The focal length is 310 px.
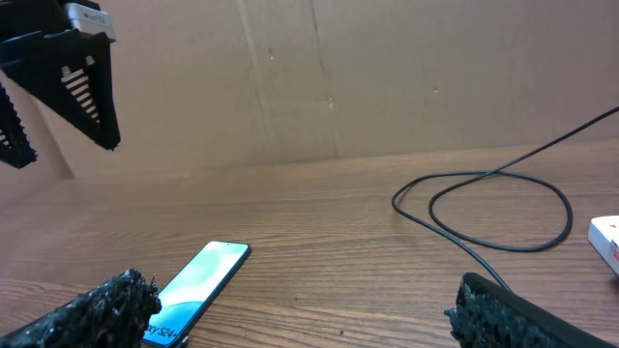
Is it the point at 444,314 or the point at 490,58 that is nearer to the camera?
the point at 444,314

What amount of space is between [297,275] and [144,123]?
0.61 meters

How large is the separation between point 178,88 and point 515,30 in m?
0.64

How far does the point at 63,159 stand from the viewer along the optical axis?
0.91 m

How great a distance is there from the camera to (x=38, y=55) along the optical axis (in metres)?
0.17

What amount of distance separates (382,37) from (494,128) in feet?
0.82

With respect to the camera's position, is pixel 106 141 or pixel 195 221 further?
pixel 195 221

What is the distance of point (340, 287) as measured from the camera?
1.102ft

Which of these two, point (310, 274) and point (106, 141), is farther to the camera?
point (310, 274)

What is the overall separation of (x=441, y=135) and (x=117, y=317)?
1.924 ft

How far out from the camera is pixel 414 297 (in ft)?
1.00

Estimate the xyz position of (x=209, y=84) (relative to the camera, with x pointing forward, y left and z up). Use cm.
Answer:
(66.9, 20.8, 18.8)

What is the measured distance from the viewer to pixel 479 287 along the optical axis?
3.30 inches

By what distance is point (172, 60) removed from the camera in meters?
0.67

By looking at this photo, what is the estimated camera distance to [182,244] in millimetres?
483

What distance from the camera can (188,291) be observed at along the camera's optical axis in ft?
1.21

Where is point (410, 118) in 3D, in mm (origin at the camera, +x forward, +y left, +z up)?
(578, -191, 100)
